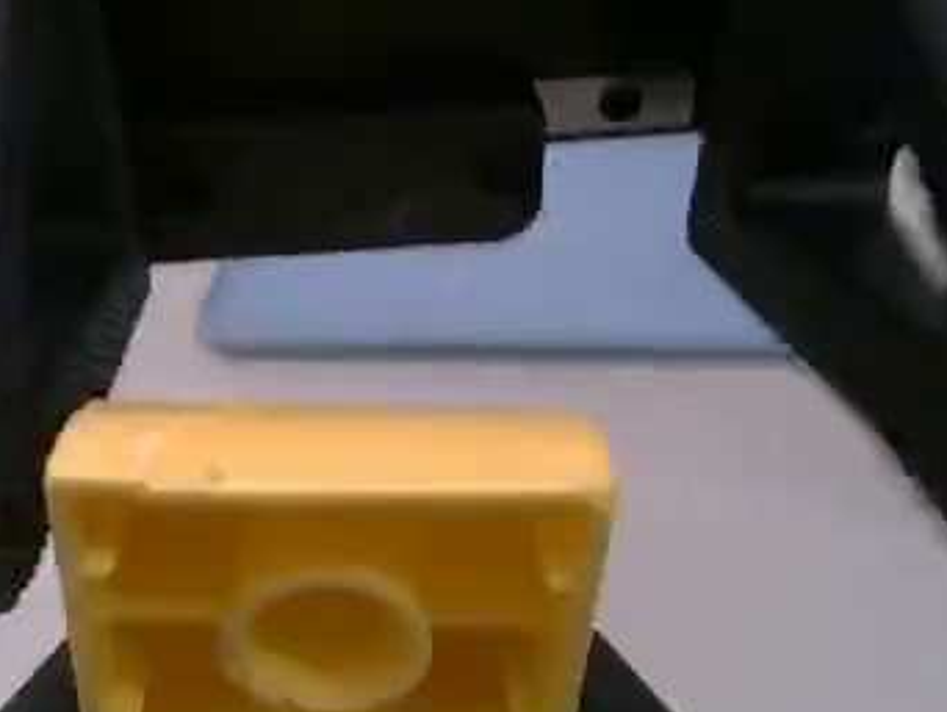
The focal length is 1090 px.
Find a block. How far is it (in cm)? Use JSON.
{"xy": [328, 633], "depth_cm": 6.9}
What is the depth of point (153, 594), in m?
0.07
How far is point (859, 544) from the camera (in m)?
0.45
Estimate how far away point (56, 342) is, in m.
0.09
